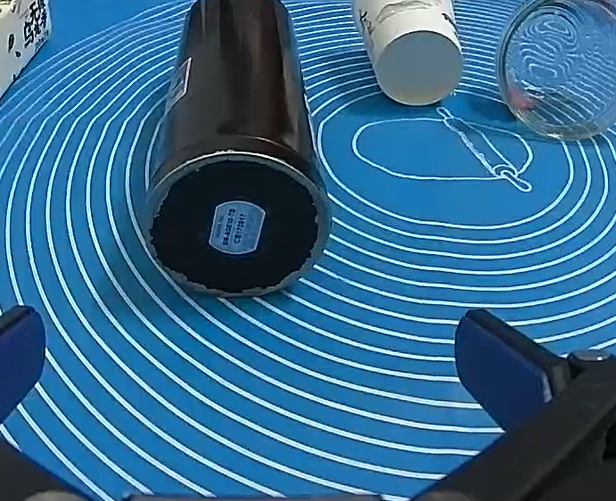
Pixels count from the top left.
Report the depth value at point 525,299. 26.6 cm
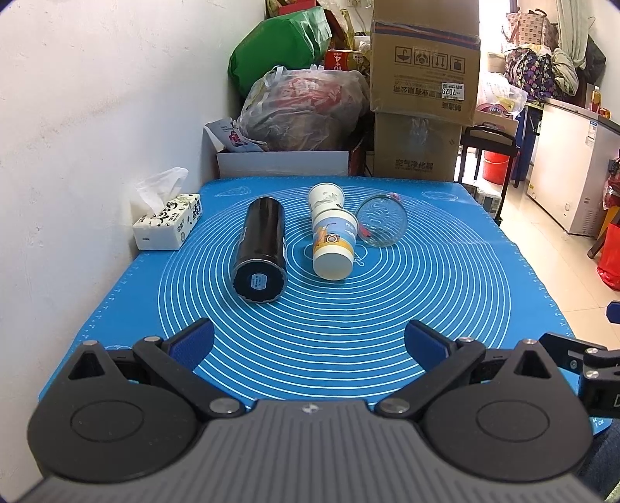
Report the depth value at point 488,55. 184.1 cm
